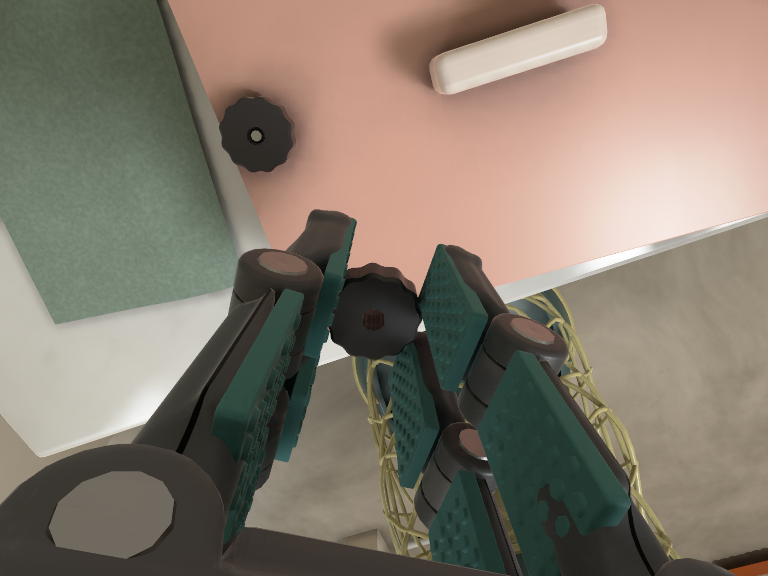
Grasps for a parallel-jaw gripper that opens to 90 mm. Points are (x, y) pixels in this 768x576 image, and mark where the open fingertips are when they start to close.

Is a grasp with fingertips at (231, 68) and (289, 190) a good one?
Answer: Yes

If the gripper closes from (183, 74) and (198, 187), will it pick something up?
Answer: No

